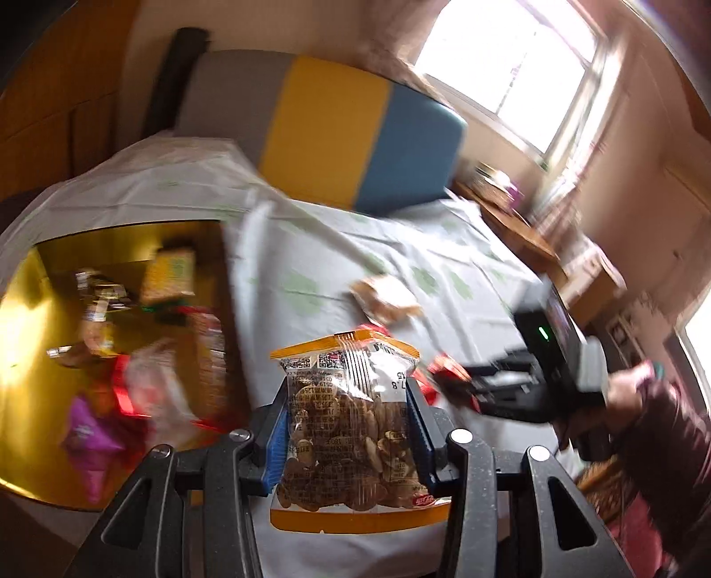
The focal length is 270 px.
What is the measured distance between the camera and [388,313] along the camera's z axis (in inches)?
12.42

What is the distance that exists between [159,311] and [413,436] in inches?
9.03

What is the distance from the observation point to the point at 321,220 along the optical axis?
414mm

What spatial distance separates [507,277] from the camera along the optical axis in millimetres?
598

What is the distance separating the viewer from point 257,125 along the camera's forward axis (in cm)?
74.9

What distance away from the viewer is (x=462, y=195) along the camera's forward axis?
45.03 inches

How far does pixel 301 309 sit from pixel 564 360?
0.25m

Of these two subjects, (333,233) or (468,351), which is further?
(333,233)

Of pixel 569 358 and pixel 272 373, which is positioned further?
pixel 272 373

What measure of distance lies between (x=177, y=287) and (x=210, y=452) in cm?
20.1

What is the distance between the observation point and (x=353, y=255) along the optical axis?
0.40 meters

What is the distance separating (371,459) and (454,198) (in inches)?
45.01

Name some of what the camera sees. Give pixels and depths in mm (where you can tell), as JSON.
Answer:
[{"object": "peanut packet", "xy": [349, 427], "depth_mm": 93}, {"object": "open gift box", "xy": [31, 311]}]

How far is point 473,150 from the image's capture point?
3.883 ft

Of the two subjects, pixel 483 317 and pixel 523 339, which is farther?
pixel 483 317

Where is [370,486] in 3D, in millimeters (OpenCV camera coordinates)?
(8, 64, 85)

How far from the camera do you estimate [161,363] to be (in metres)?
0.17

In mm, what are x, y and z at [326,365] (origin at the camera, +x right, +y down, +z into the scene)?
(-9, 23, 112)
